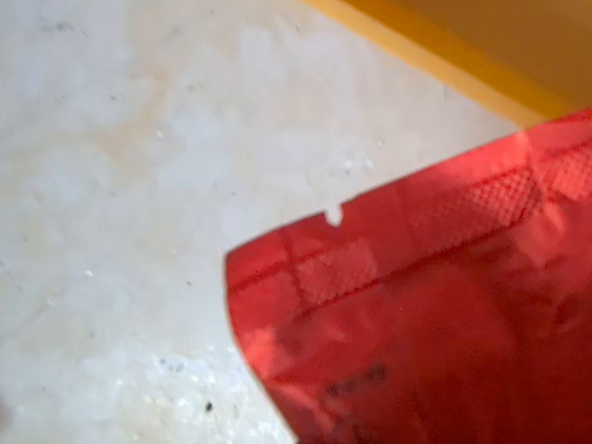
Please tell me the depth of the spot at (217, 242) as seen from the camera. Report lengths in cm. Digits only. 24.4
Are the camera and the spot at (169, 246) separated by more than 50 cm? no
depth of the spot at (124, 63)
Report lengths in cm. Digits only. 24.8
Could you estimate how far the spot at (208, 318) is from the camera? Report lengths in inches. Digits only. 9.8
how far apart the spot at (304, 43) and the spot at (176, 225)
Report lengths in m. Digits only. 0.081
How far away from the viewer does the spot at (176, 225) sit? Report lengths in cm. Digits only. 24.8
